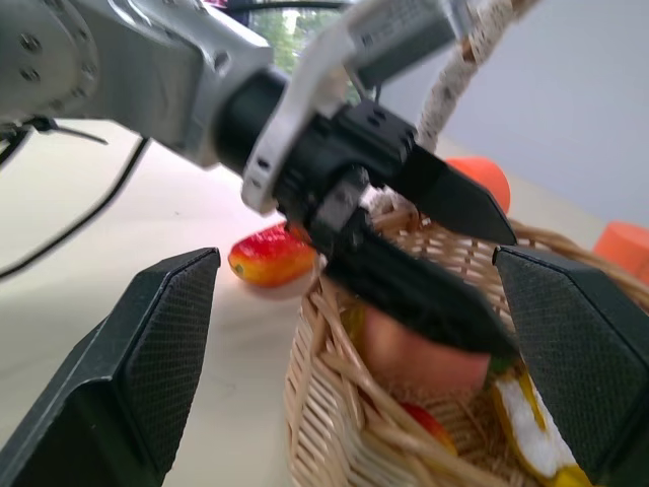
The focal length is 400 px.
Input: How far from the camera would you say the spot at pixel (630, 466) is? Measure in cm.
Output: 6.4 cm.
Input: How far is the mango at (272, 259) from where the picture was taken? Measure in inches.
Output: 11.7 in.
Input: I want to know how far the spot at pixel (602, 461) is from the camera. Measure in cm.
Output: 6.6 cm.
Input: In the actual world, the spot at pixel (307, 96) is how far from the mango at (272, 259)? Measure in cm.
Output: 17.8 cm.
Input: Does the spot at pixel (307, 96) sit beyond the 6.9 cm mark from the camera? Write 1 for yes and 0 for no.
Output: 1
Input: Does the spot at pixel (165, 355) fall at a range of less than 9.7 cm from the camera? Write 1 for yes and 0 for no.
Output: 1
